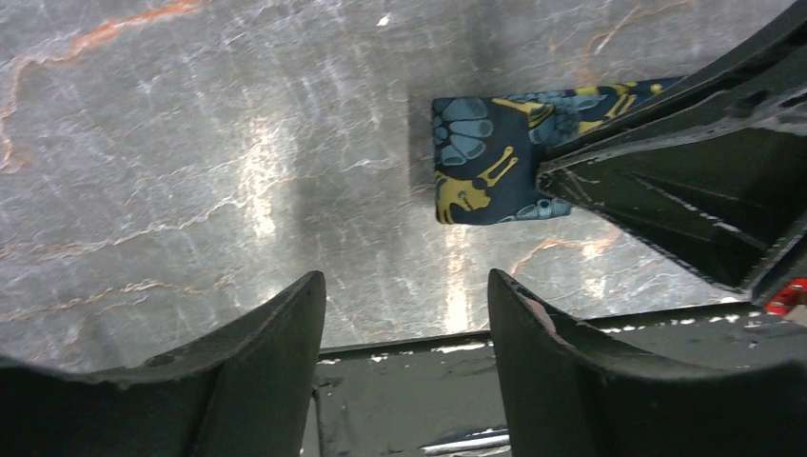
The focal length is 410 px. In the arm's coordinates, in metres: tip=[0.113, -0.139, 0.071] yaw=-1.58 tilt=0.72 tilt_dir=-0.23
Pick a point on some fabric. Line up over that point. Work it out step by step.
Fabric: pixel (494, 132)
Where the gripper would land: (382, 243)
Error right in the picture ≈ 0.047 m
Error up in the picture ≈ 0.053 m
Picture right, in the arm's axes = (cos(yaw), sin(yaw)) = (cos(-1.58), sin(-1.58)) = (-0.009, -1.000)
Picture up, in the arm's axes = (-sin(yaw), cos(yaw)) = (1.000, -0.009)
Move = error right × picture right + error up × picture up = 0.047 × (-0.009, -1.000) + 0.053 × (1.000, -0.009) = (0.053, -0.047) m
Goal = tip + move = (0.113, -0.139) + (0.053, -0.047) = (0.166, -0.186) m
Distance to move = √(0.053² + (-0.047)²) = 0.071 m
Lined up before moving (within 0.02 m)? 0.071 ≥ 0.02, so no
